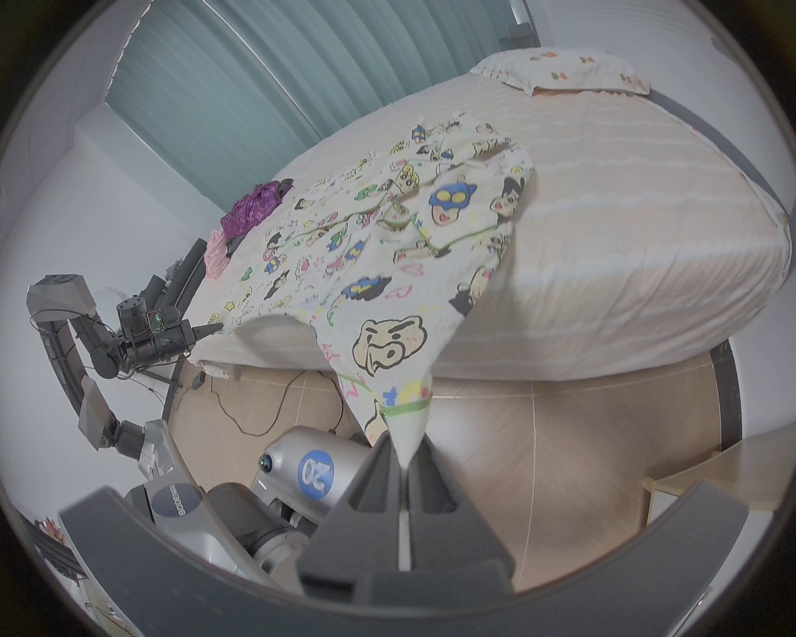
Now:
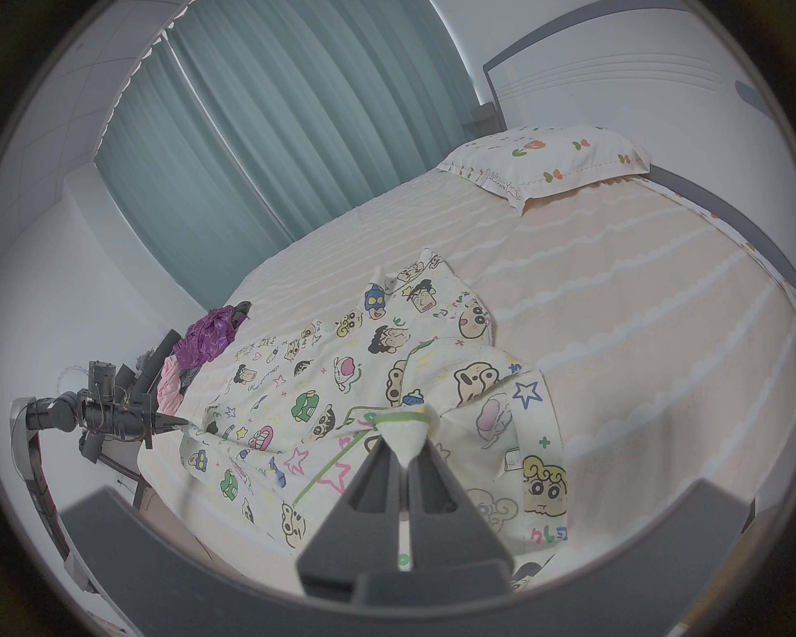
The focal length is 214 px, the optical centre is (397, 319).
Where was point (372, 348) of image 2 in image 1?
[418, 152]
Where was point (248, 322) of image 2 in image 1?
[294, 189]
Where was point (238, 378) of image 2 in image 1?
[298, 207]
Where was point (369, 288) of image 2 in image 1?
[415, 127]
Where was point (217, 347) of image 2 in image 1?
[264, 211]
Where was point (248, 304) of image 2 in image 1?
[291, 179]
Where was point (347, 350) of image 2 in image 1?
[399, 157]
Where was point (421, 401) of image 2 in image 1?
[452, 156]
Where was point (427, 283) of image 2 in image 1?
[456, 122]
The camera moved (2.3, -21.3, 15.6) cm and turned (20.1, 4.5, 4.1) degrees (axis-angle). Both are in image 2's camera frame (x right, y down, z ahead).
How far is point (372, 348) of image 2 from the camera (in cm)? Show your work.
Match in image 1: (418, 152)
Lens distortion: too large to triangulate
Depth ≈ 27.0 cm
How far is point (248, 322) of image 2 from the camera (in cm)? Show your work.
Match in image 1: (294, 189)
Lens distortion: too large to triangulate
Depth ≈ 63.4 cm
